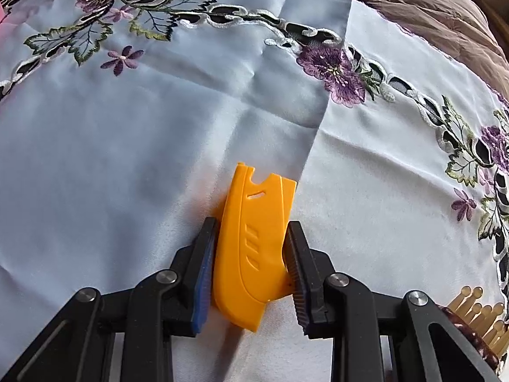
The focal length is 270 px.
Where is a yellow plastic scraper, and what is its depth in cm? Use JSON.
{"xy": [252, 276], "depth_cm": 9.4}
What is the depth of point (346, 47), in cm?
20.2
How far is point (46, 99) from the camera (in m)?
0.131
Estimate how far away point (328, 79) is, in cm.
18.3
